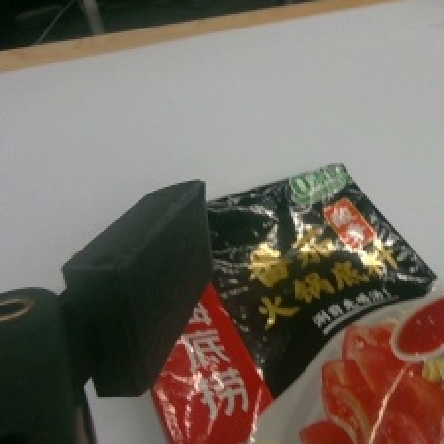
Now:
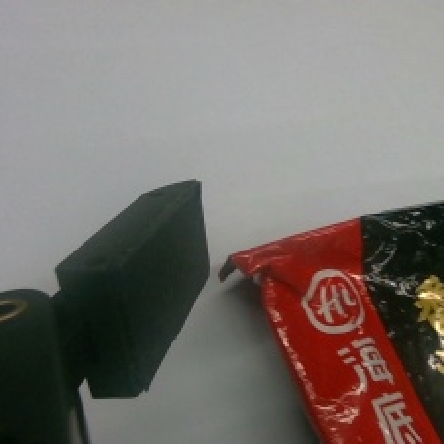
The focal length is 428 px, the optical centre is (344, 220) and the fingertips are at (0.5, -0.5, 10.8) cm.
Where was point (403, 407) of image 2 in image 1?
[217, 339]
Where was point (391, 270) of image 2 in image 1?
[221, 245]
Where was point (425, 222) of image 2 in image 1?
[248, 203]
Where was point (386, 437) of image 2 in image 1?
[191, 361]
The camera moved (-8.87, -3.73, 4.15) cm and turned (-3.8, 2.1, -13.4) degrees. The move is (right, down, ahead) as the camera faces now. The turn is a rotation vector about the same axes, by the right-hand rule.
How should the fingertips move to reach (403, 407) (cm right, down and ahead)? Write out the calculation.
Same point in image 1: (217, 339)
Lens distortion: small
Without the rotation = (217, 339) rotated by (3.8, -2.1, 13.4) degrees = (181, 276)
Shift in x = 181 - 403 = -222 px
Pixels from centre = 181 - 344 = -163 px
Depth = (focal length * move right - pixels from centre * move ahead) / shift = (428 * (-8.87) - (-163) * 4.15) / (-222) = (-3796.36 - (-676.45)) / (-222) = -3119.91 / (-222) = 14.1 cm
Right of the camera = (x - centre x) * depth / focal length = (403 - 344) * 14.1 / 428 = 1.9 cm
Down from the camera = (y - centre y) * depth / focal length = (407 - 220) * 14.1 / 428 = 6.2 cm
Offset = (right, down, depth) - fingertips = (1.9, 6.2, 14.1) - (0.5, -0.5, 10.8) = (1.4, 6.7, 3.3) cm
Would the fingertips close on that exact spot? no
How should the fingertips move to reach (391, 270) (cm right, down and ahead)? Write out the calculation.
Same point in image 1: (221, 245)
Lens distortion: small
Without the rotation = (221, 245) rotated by (3.8, -2.1, 13.4) degrees = (205, 186)
Shift in x = 205 - 391 = -186 px
Pixels from centre = 205 - 344 = -139 px
Depth = (focal length * move right - pixels from centre * move ahead) / shift = (428 * (-8.87) - (-139) * 4.15) / (-186) = (-3796.36 - (-576.85)) / (-186) = -3219.51 / (-186) = 17.3 cm
Right of the camera = (x - centre x) * depth / focal length = (391 - 344) * 17.3 / 428 = 1.9 cm
Down from the camera = (y - centre y) * depth / focal length = (270 - 220) * 17.3 / 428 = 2.0 cm
Offset = (right, down, depth) - fingertips = (1.9, 2.0, 17.3) - (0.5, -0.5, 10.8) = (1.4, 2.5, 6.5) cm
Would the fingertips close on that exact spot? no
